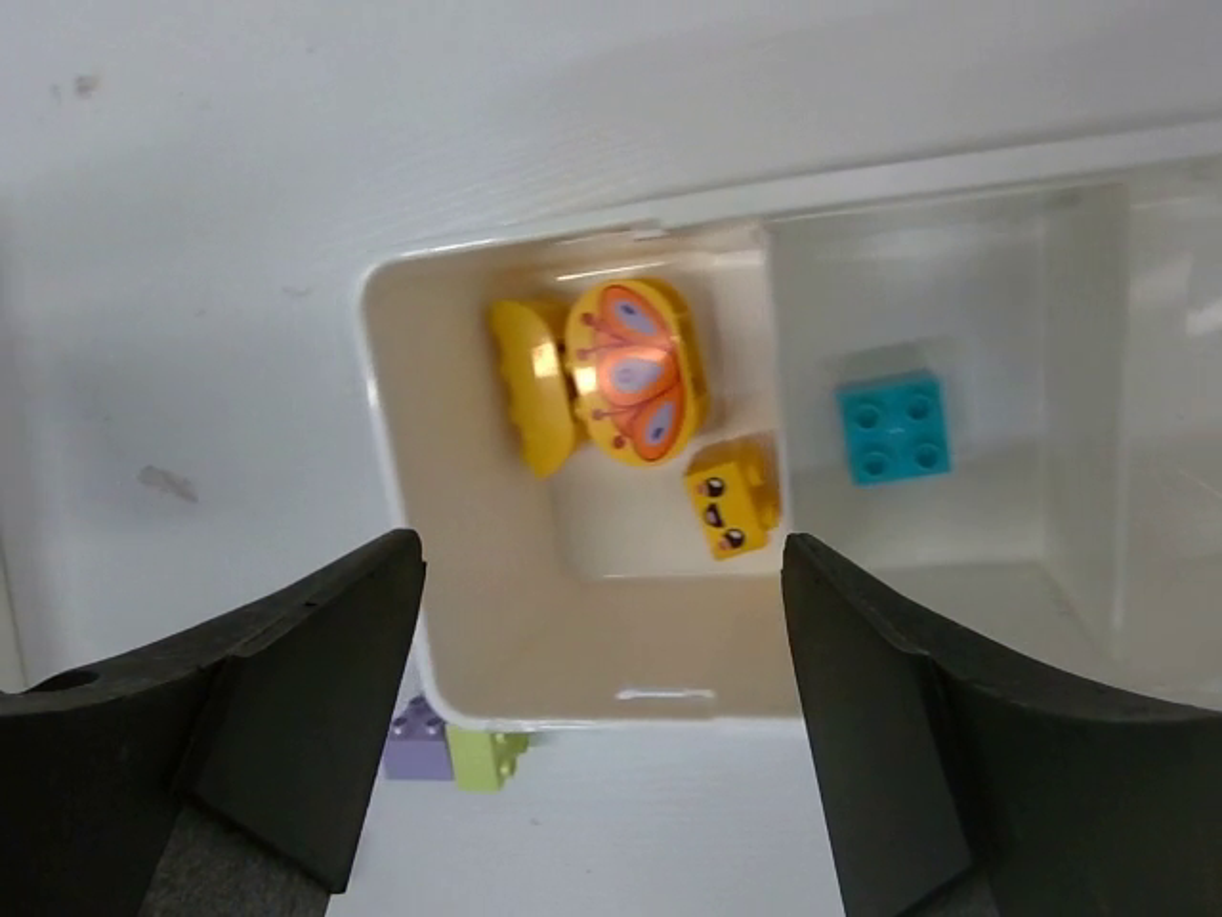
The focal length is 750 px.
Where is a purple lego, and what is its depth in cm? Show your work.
Location: (417, 753)
Edges: (418, 698), (418, 778)
Apparent size = 778 − 698 = 80 px
Actual size ≈ 3.3 cm
Depth = focal length × actual size / apparent size = 750 × 3.3 / 80 = 30.9 cm
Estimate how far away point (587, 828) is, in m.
0.34
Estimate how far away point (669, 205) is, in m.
0.18
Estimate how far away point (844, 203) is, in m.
0.17
